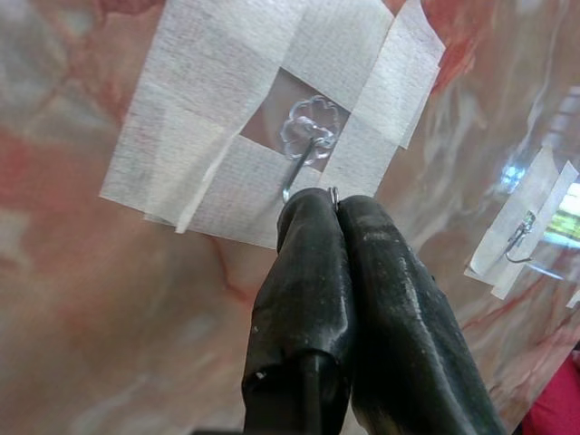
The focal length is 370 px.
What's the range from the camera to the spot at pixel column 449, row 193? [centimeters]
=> 18.8 cm
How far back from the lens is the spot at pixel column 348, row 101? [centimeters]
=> 12.7 cm
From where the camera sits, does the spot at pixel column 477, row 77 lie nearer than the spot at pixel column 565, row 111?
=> yes
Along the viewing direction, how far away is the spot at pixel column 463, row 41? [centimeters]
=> 14.6 cm
